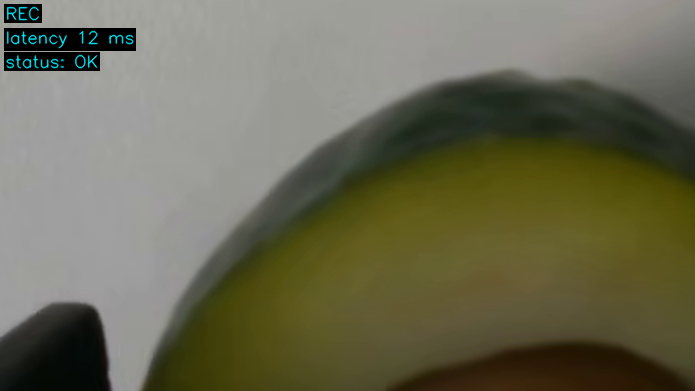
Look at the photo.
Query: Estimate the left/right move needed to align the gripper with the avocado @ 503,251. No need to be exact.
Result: 4 millimeters left or so.
